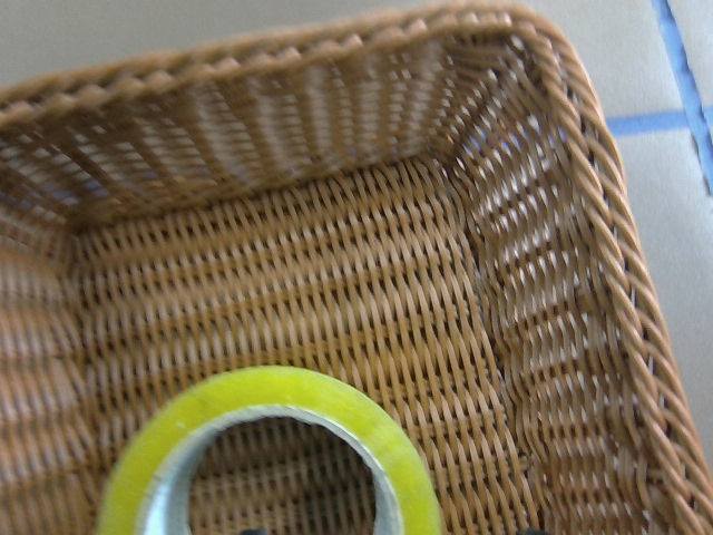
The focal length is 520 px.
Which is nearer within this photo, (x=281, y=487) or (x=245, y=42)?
(x=245, y=42)

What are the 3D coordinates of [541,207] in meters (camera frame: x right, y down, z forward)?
(0.069, -0.024, 0.195)

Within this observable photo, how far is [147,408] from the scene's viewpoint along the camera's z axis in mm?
213

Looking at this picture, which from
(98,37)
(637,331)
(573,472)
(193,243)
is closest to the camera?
(637,331)

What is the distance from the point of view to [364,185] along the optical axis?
0.23m

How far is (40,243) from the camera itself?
0.21 m

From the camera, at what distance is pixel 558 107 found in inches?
7.06

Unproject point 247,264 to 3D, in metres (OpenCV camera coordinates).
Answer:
(-0.048, -0.003, 0.227)

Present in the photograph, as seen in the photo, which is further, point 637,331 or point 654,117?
point 654,117

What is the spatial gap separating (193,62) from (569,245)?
0.15 metres

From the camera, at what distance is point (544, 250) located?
196mm

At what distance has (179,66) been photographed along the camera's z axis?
177mm

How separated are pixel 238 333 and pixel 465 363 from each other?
3.83 inches

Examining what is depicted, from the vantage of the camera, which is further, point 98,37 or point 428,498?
point 98,37

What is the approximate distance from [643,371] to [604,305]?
0.079 feet

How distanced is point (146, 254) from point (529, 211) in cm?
16.0

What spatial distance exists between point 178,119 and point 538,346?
16.2 cm

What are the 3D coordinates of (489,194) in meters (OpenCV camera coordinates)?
(0.056, -0.032, 0.219)

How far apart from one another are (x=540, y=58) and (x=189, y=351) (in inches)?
6.96

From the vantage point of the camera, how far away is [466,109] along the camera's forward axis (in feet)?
0.70

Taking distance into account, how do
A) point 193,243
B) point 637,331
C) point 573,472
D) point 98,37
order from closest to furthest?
point 637,331, point 573,472, point 193,243, point 98,37

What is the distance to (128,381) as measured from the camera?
0.21 meters

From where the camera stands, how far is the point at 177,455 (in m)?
0.18
